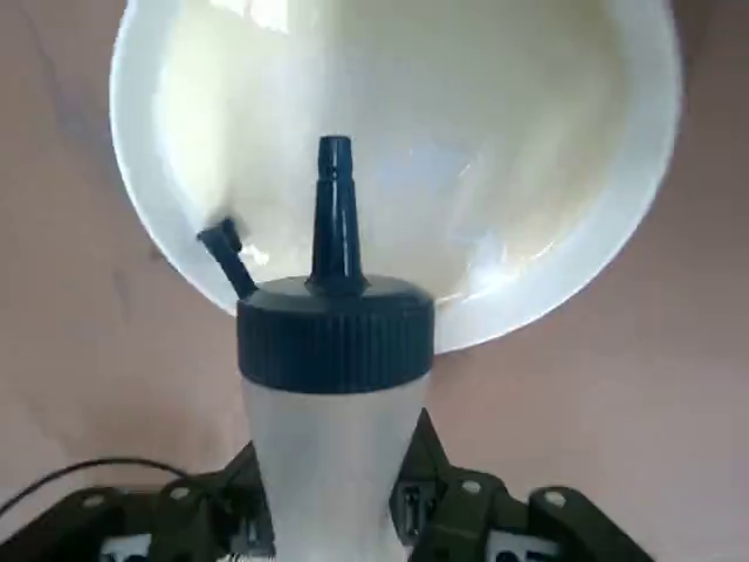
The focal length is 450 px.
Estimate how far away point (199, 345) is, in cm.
25.2
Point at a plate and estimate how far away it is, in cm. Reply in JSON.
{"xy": [526, 177], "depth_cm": 17.0}
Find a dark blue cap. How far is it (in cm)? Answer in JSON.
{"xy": [336, 335], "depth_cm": 9.1}
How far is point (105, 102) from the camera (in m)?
0.15
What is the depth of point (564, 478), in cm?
37.8
